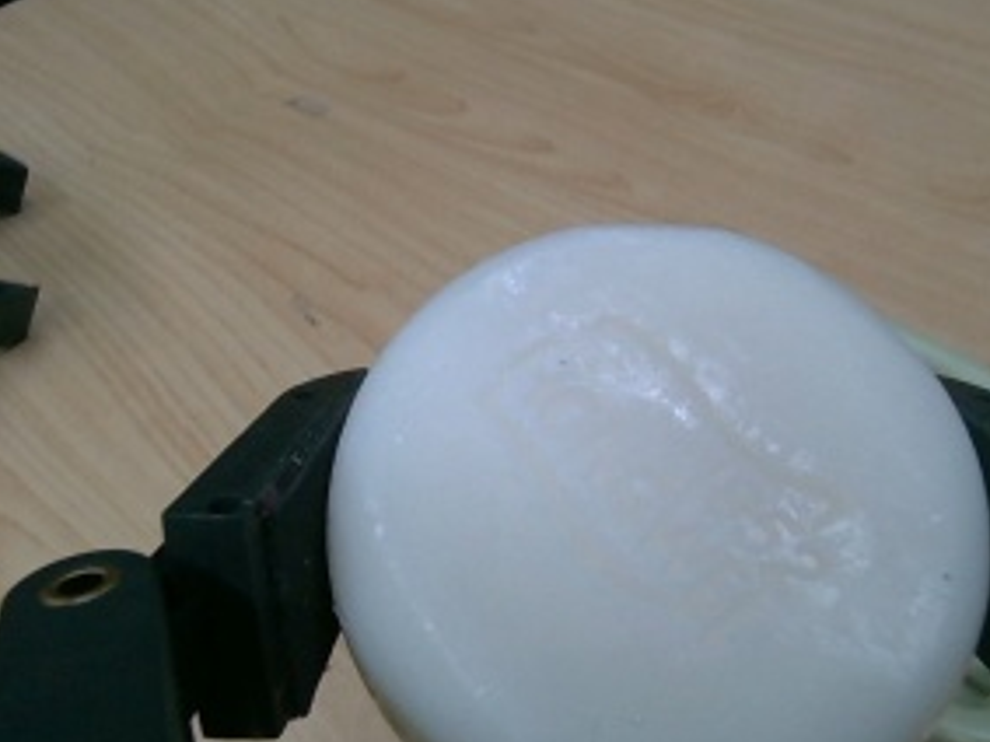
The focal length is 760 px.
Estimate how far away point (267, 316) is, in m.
0.257
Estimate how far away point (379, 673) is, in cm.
6.8
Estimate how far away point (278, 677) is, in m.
0.069
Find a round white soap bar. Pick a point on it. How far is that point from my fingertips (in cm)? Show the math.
Where the fingertips would meet: at (629, 436), depth ≈ 11.2 cm
Round white soap bar: at (659, 505), depth ≈ 6.9 cm
Ahead = object depth - fingertip depth = 6.9 - 11.2 = -4.3 cm
Right of the fingertips ≈ -0.1 cm
Down from the fingertips ≈ 0.4 cm
Straight-line distance = √(ahead² + right² + down²) = √((-4.3)² + (-0.1)² + 0.4²) = 4.3 cm
